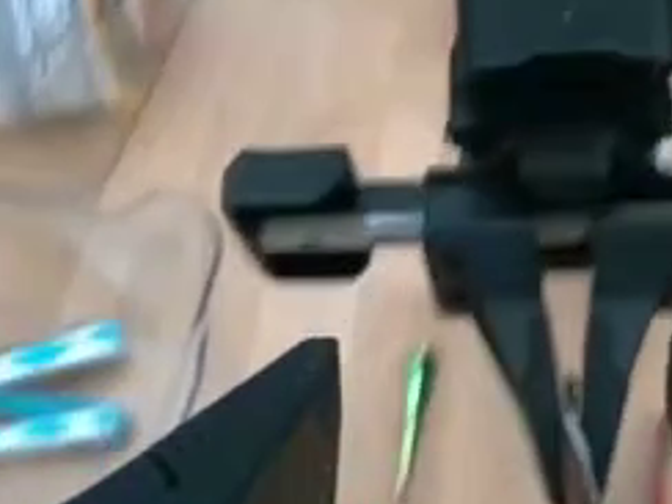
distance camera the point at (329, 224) Around 25.0 centimeters.
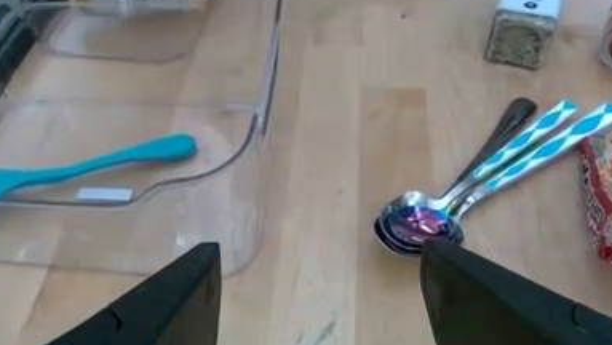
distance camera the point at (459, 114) Around 37.5 centimeters.
